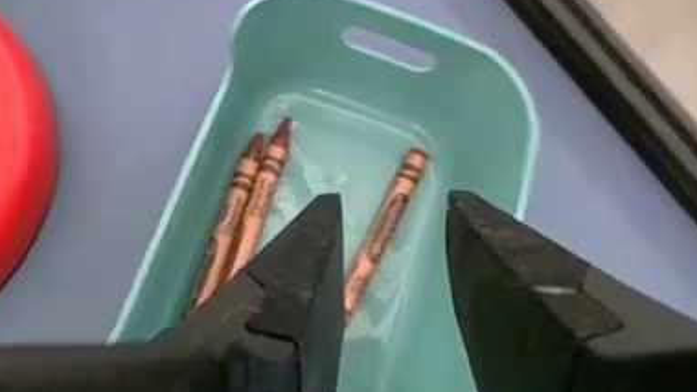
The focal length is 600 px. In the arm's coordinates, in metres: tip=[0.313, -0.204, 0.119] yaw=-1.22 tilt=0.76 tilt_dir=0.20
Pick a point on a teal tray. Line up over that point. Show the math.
Teal tray: at (486, 113)
Spot straight below the gripper: (321, 303)
Error right in the image ≈ 0.052 m
Error up in the image ≈ 0.062 m
Image right, in the arm's axes = (cos(yaw), sin(yaw)) = (cos(-1.22), sin(-1.22)) = (0.344, -0.939)
Image up, in the arm's axes = (-sin(yaw), cos(yaw)) = (0.939, 0.344)
Move = error right × image right + error up × image up = 0.052 × (0.344, -0.939) + 0.062 × (0.939, 0.344) = (0.076, -0.027) m
New position = tip + move = (0.313, -0.204) + (0.076, -0.027) = (0.389, -0.231) m
Length of the move = √(0.076² + (-0.027)²) = 0.081 m
Lined up before the move (within 0.02 m)? 0.081 ≥ 0.02, so no
